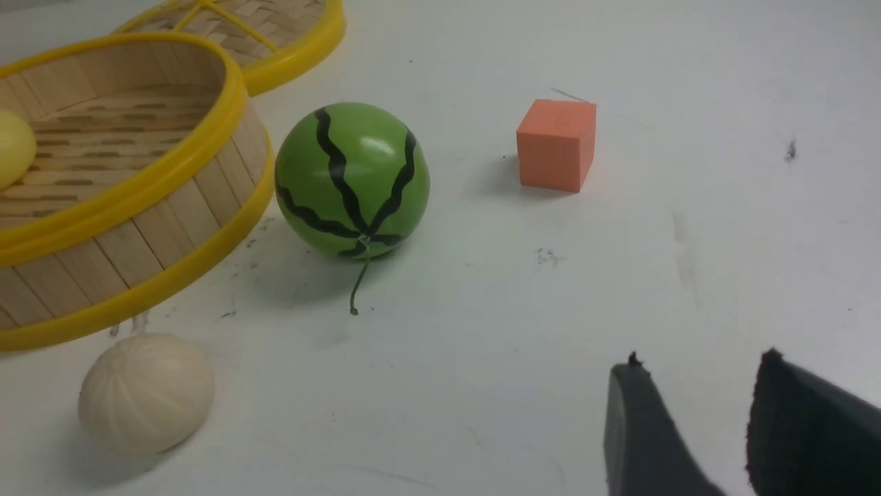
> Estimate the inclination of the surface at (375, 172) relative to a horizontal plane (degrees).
61
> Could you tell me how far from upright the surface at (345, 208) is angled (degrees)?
13
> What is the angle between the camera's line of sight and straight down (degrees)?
47
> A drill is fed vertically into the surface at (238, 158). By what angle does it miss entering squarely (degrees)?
85
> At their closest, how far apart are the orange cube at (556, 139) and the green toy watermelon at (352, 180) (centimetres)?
5.5
